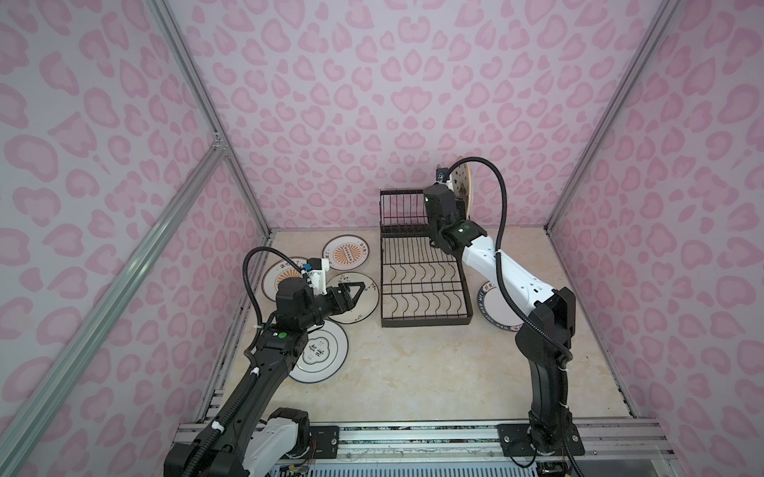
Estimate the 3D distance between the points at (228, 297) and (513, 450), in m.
0.965
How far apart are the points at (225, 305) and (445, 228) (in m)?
0.793
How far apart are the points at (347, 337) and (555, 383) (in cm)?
56.7
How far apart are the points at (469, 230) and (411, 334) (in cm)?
44.2
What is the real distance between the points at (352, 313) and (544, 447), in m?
0.619
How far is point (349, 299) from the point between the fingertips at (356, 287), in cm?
9.1
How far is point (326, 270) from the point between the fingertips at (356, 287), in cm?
10.3
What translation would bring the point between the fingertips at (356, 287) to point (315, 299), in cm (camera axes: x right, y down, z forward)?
-8.3, 1.7, -9.7
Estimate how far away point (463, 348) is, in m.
0.908
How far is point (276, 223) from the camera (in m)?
1.251
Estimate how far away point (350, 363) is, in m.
0.884
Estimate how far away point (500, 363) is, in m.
0.882
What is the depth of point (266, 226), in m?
1.240
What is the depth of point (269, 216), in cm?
121.4
